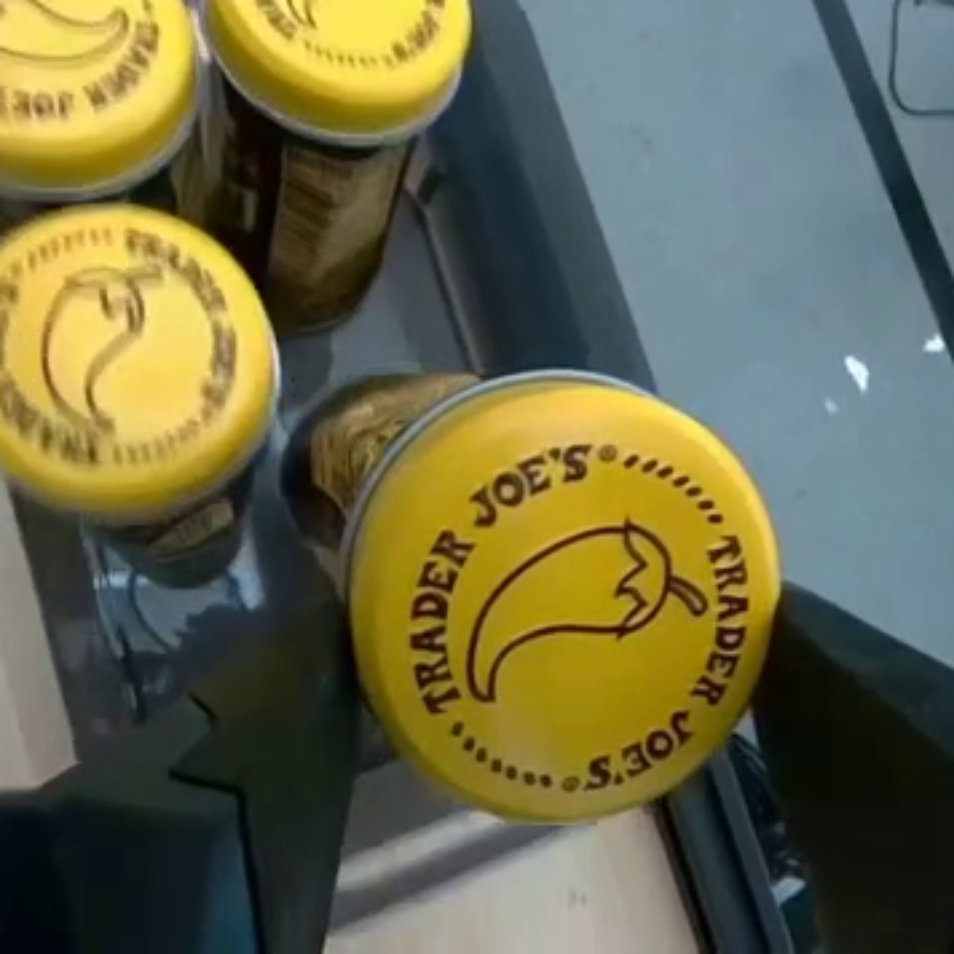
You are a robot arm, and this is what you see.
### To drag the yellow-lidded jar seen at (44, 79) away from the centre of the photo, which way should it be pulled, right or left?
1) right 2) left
2) left

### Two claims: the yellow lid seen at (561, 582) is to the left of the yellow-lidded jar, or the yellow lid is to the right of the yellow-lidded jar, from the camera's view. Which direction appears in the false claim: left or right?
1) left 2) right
1) left

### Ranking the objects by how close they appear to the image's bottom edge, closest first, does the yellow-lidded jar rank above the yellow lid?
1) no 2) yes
1) no

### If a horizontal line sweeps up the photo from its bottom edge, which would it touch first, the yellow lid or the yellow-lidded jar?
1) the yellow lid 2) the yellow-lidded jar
1) the yellow lid

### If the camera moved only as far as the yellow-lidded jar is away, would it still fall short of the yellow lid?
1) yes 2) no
2) no

